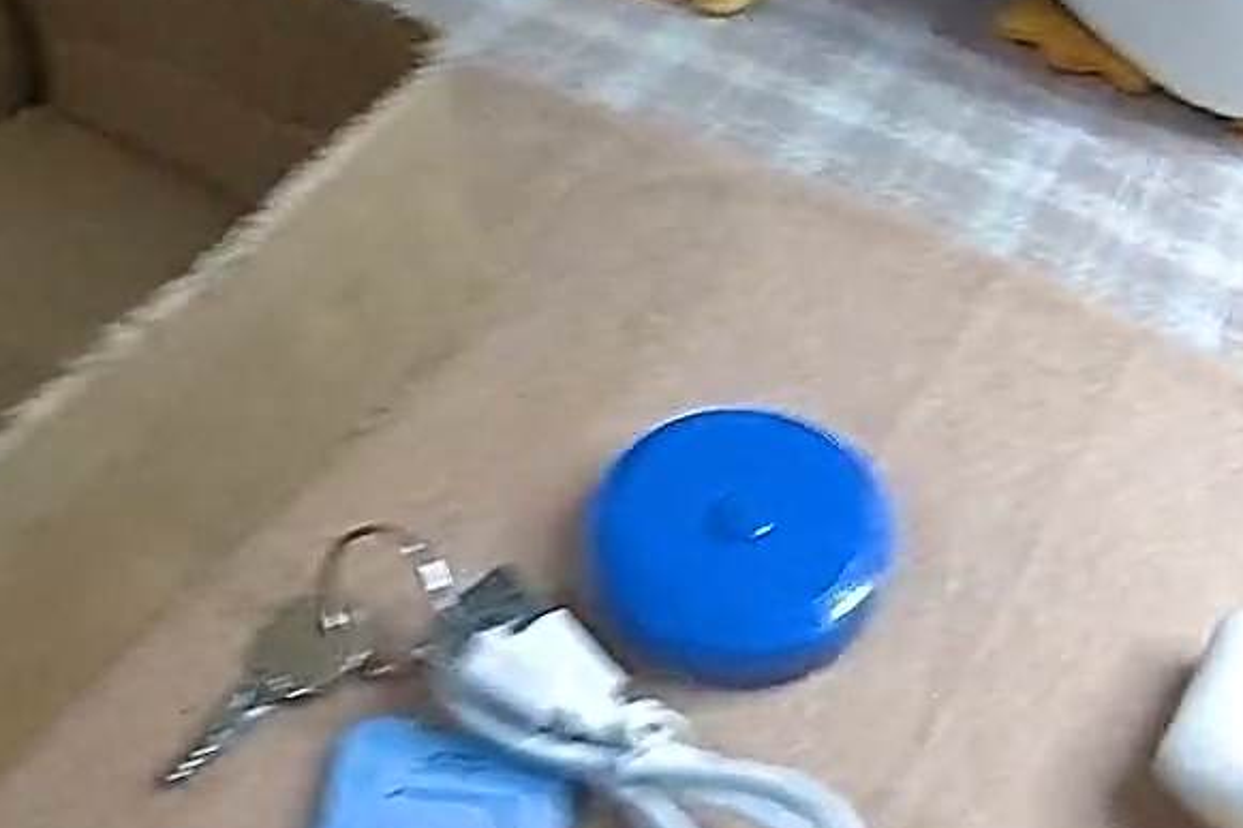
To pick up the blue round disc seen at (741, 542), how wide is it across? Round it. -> 5 cm
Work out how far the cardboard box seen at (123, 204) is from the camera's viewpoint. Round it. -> 29 cm
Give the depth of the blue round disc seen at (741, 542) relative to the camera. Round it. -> 21 cm
